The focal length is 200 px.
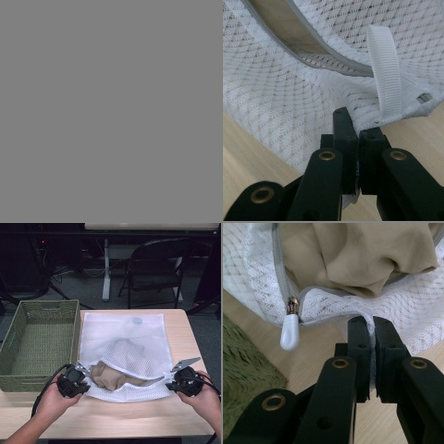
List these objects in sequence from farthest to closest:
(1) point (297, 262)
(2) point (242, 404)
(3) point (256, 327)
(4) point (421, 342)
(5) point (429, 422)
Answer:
(3) point (256, 327) → (1) point (297, 262) → (4) point (421, 342) → (2) point (242, 404) → (5) point (429, 422)

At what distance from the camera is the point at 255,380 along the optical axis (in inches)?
4.74

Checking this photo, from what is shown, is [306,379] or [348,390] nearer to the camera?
[348,390]

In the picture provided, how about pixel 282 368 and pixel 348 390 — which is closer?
pixel 348 390

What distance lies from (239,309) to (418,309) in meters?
0.162

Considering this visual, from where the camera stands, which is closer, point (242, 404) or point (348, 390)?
point (348, 390)

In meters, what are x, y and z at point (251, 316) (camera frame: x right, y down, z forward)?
(-0.074, -0.016, 0.191)

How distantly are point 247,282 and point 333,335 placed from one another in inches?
3.18

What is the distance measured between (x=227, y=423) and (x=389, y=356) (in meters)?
0.099

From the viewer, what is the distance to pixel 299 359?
0.181 m

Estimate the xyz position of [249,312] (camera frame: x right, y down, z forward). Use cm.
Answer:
(-7.6, -1.9, 19.2)

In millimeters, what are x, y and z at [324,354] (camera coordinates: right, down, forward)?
(-7, 18, 181)

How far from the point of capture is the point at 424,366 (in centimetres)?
7.1

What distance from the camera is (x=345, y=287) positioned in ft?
0.542

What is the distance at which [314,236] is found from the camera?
6.48 inches

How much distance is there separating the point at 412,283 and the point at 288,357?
5.20 inches

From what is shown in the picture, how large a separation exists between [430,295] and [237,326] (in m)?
0.175

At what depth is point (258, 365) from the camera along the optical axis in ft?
0.485

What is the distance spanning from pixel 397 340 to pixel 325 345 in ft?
0.331

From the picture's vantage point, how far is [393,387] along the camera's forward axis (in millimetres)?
84

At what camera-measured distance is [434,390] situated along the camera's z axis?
5.8 cm

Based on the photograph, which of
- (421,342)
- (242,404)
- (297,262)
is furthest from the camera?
(297,262)

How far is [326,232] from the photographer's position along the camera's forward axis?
0.515ft
